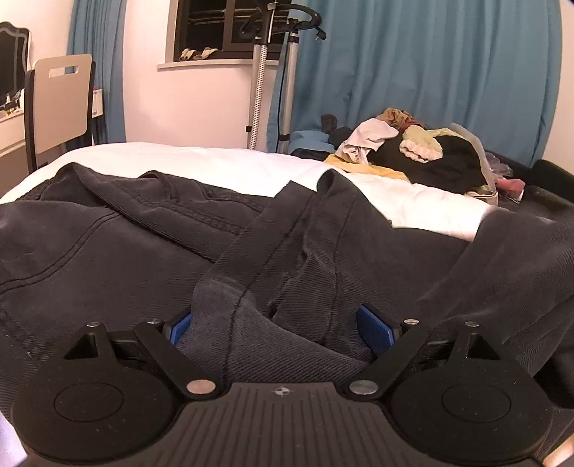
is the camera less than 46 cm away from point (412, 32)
No
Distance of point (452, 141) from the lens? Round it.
94 cm
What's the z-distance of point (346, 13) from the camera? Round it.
102 cm
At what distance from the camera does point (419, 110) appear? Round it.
126 cm
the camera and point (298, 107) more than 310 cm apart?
No
